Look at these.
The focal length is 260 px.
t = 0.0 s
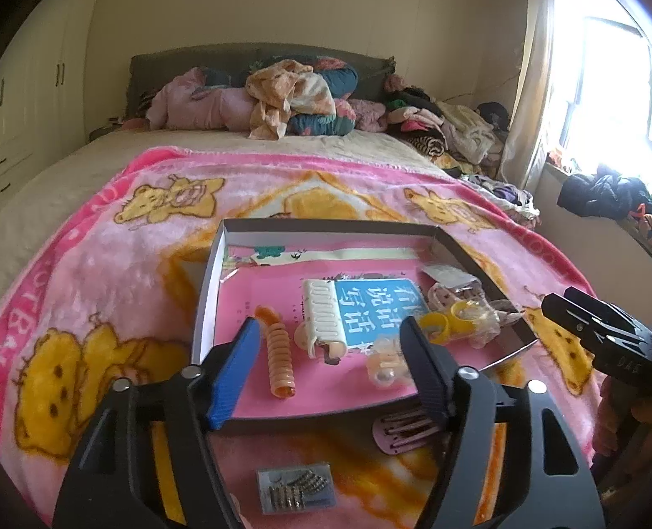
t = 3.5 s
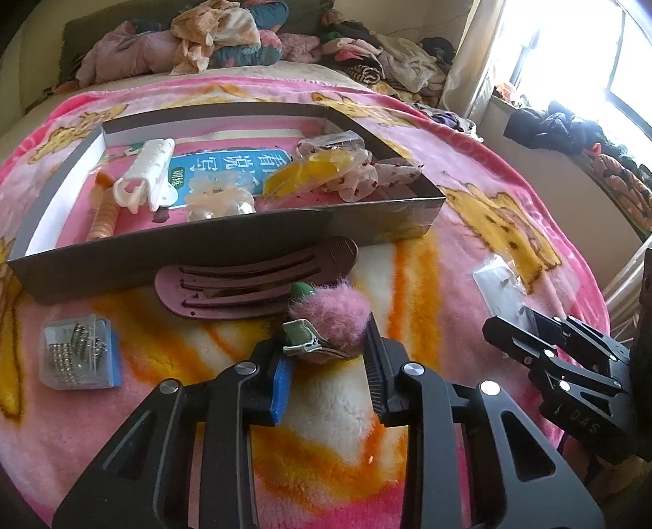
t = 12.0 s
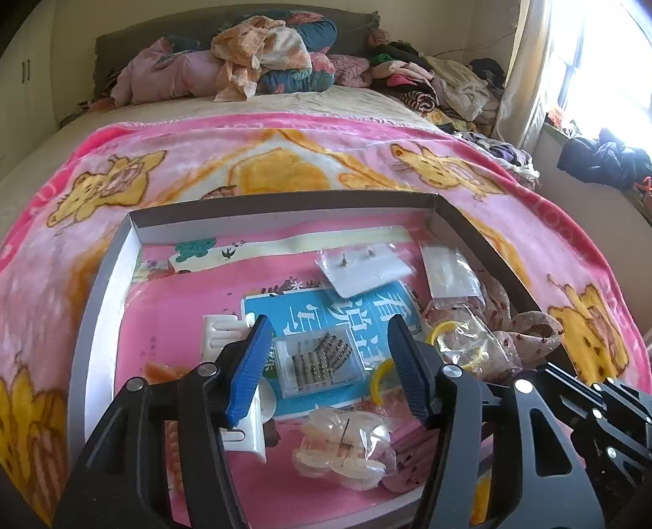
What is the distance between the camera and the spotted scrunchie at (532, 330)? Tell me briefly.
About 13.7 cm.
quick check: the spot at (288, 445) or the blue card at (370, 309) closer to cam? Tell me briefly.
The spot at (288, 445), I think.
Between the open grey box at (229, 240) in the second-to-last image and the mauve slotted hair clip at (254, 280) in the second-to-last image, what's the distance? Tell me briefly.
Just about 2.4 cm.
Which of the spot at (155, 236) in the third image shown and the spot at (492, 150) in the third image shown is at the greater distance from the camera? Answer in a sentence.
The spot at (492, 150) in the third image shown is the farther one.
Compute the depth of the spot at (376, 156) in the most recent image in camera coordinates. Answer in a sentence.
It's 39.3 cm away.
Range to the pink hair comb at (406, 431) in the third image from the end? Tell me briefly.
14.5 cm or so.
